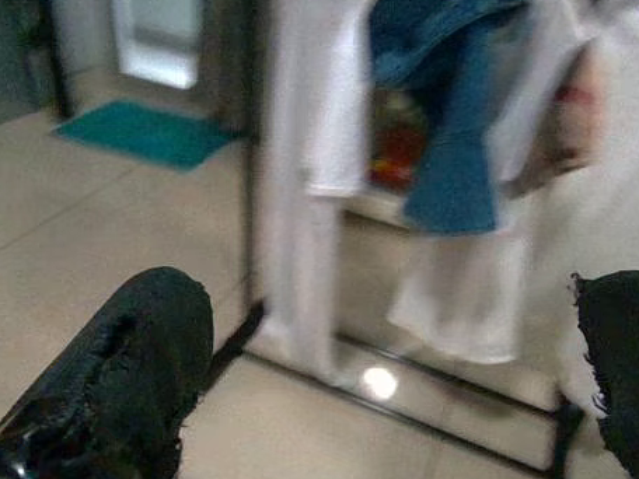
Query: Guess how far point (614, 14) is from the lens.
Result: 72.4 cm from the camera.
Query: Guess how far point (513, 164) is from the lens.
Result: 64.9 cm from the camera.
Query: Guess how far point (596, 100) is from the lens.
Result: 54.5 cm from the camera.
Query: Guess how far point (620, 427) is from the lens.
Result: 8.7 cm from the camera.
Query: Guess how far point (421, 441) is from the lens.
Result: 101.7 cm from the camera.
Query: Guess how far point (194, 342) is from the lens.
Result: 9.1 cm from the camera.
